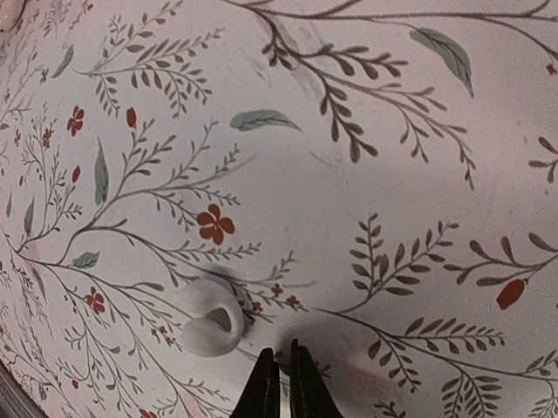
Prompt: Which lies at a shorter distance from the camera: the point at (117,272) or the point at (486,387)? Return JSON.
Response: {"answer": "point at (486,387)"}

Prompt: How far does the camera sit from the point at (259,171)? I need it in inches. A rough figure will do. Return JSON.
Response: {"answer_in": 4}

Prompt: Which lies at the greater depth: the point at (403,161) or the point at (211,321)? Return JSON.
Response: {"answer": "point at (211,321)"}

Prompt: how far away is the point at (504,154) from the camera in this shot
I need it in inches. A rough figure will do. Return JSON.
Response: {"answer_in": 3}

